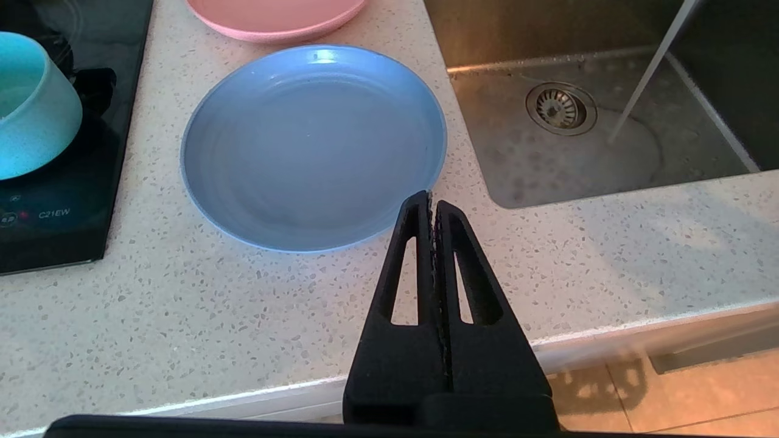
Could you tell me how far apart the black cooktop at column 90, row 31 and the blue plate at column 314, row 142 really are, in centimeters? Round it. Write numbers in words. Answer: twenty-six centimetres
Please tell me whether the small teal bowl at column 41, row 111 or the black cooktop at column 90, row 31 is farther from the camera. Answer: the black cooktop
Could you tell me whether the blue plate at column 314, row 142 would fit into a gap 26 centimetres wide? (yes/no) Answer: yes
How far away from the viewer does the blue plate at column 314, row 142 sit, in centimeters? Round it. Write numbers in words. Answer: thirty-two centimetres
